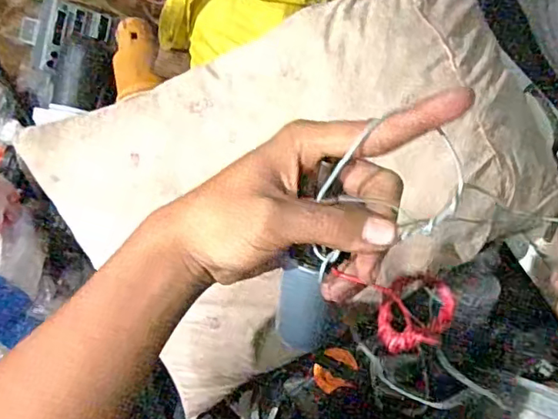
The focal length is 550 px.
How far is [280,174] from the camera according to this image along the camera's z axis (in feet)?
0.916

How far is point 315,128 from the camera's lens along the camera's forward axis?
0.282 meters

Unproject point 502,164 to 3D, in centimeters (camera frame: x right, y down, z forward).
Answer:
(24.4, -4.9, 60.5)

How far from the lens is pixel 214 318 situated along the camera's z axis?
2.021ft

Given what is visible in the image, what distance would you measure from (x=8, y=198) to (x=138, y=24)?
309mm

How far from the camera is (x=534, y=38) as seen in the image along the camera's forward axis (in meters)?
0.813

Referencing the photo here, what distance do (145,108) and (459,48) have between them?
36.1cm

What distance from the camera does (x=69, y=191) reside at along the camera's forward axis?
24.91 inches

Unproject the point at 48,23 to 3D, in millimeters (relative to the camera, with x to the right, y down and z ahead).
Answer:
(-335, -270, 802)

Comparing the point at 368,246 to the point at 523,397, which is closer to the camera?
the point at 368,246

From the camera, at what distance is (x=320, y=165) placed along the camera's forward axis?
284 millimetres

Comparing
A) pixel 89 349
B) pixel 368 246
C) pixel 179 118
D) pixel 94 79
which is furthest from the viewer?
pixel 94 79

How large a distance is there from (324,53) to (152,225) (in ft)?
1.198

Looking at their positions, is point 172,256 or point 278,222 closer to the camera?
point 278,222

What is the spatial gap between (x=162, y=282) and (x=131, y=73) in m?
0.518

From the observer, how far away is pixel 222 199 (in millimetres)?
283

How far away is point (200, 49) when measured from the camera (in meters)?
0.722

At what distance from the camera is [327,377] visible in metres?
0.721

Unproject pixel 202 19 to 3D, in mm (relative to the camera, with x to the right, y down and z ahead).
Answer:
(-96, -240, 700)

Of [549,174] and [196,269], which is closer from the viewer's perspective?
[196,269]

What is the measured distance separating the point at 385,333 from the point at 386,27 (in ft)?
1.280

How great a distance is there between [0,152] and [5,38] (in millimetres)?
173

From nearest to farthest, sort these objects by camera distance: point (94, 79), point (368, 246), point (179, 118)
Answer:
point (368, 246)
point (179, 118)
point (94, 79)
